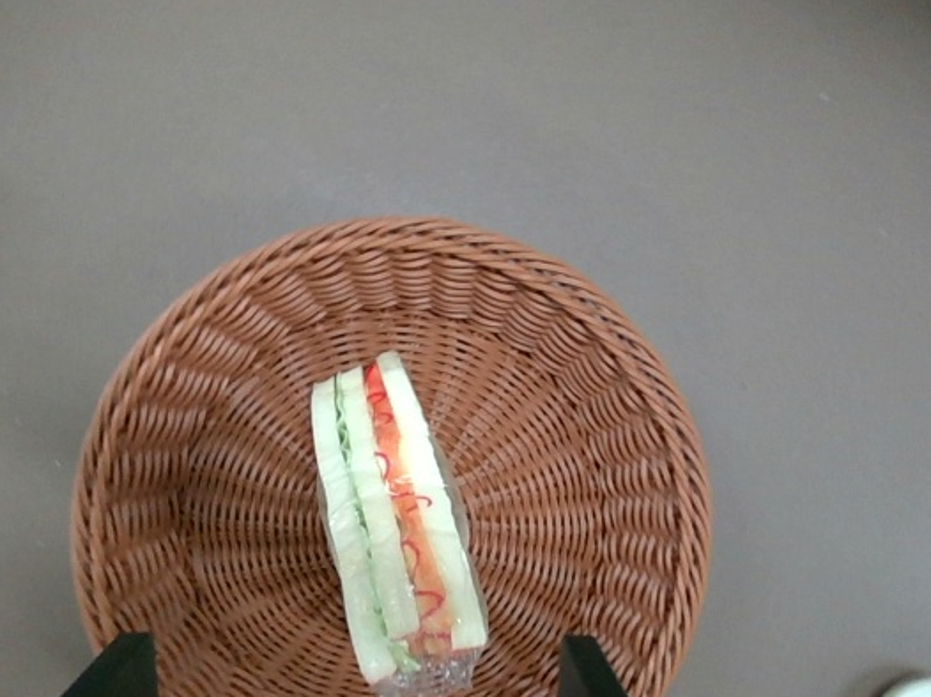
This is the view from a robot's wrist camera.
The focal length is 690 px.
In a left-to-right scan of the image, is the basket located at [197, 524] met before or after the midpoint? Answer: before
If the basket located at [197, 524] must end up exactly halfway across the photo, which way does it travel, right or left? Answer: right
